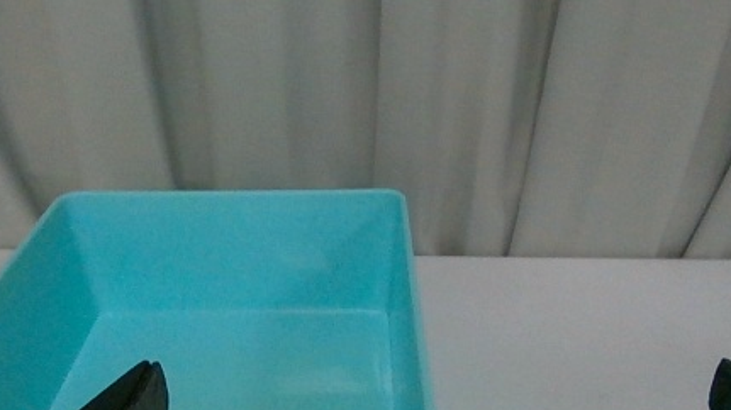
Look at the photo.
Question: What's the straight-line gap from fingertip to the turquoise bin near <411, 319> (centimeters)? Answer in JSON.
Answer: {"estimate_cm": 26.9}

